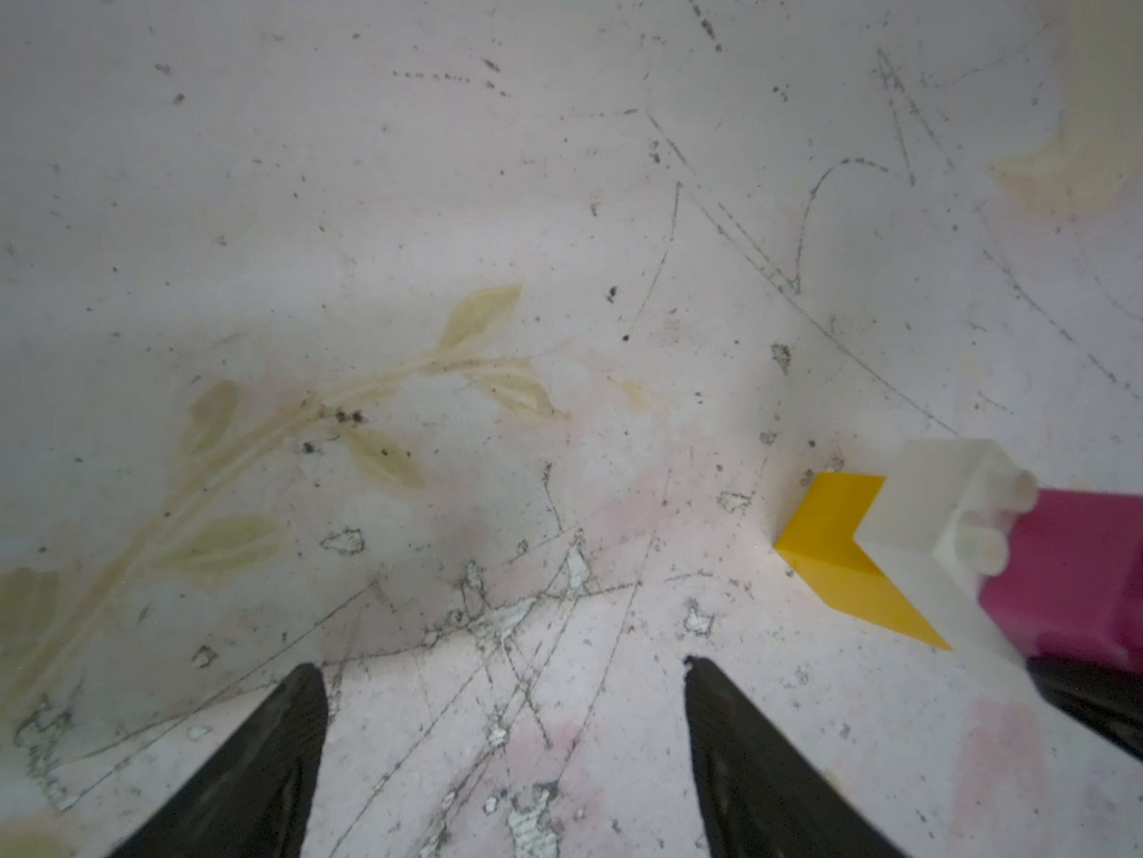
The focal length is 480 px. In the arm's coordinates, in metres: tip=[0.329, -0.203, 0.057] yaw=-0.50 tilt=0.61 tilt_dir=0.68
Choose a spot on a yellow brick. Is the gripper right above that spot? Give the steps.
Yellow brick: at (816, 546)
Spot straight below the gripper: (468, 624)
Error right in the image ≈ 0.109 m
Error up in the image ≈ 0.018 m
Image right, in the arm's axes = (cos(yaw), sin(yaw)) = (cos(-0.50), sin(-0.50)) = (0.878, -0.479)
Image up, in the arm's axes = (-sin(yaw), cos(yaw)) = (0.479, 0.878)
Move = error right * image right + error up * image up = 0.109 * (0.878, -0.479) + 0.018 * (0.479, 0.878) = (0.104, -0.036) m
Goal = tip + move = (0.329, -0.203) + (0.104, -0.036) = (0.433, -0.239) m
Distance to move = sqrt(0.104^2 + (-0.036)^2) = 0.110 m
Lined up (within 0.02 m)? 0.110 >= 0.02, so no
